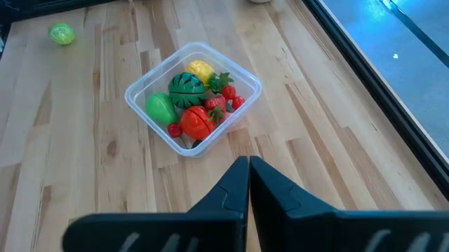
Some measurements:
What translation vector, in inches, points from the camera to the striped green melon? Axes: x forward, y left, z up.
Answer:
14.4, 2.6, 2.5
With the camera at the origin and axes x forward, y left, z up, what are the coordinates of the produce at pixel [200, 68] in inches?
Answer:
15.3, 1.8, 3.9
